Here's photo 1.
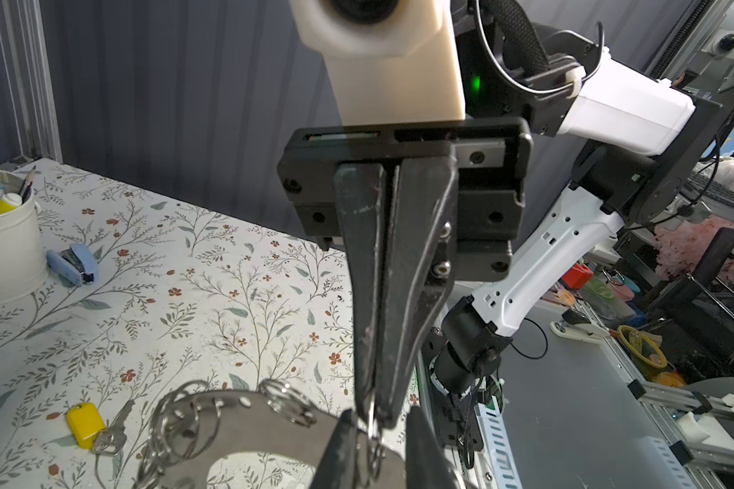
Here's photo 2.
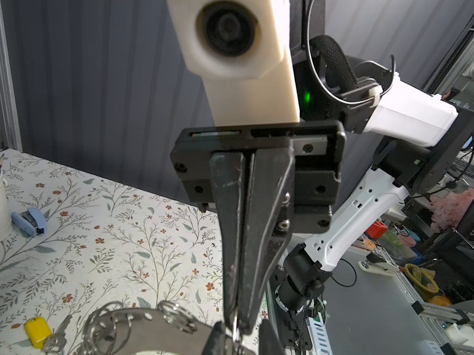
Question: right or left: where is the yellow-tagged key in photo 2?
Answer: Left

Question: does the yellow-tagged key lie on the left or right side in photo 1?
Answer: Left

